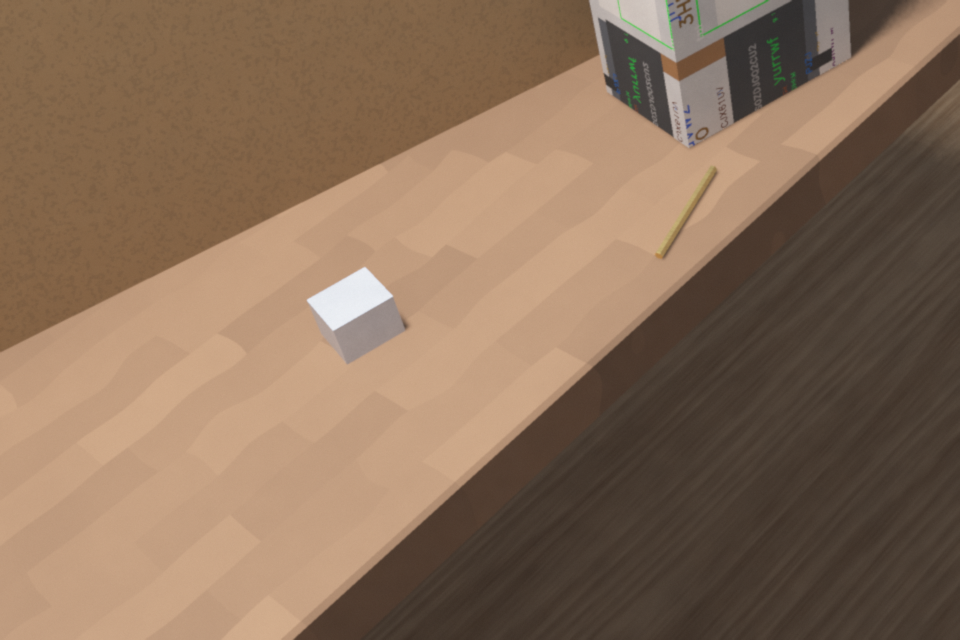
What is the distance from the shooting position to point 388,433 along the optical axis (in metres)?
0.508

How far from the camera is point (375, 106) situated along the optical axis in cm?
62.4

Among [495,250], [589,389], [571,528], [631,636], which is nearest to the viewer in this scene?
[589,389]

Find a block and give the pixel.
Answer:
(356, 315)

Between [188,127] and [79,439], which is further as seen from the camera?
[188,127]

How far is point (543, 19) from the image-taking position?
0.642 metres

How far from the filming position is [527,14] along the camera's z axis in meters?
0.636

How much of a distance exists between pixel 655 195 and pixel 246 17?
193mm

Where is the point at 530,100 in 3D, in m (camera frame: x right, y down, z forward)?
(0.025, -0.108, 0.653)

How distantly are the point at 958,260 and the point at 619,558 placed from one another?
503mm

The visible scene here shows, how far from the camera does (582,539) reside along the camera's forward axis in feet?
4.074

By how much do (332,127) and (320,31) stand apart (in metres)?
0.048

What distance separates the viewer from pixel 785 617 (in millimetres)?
1133

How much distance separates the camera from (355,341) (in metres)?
0.538

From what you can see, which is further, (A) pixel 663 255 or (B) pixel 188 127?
(B) pixel 188 127

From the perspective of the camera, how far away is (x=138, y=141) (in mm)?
578

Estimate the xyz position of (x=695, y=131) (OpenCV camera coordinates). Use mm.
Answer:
(96, -84, 591)

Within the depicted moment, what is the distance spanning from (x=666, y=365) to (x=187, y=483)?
0.920 meters
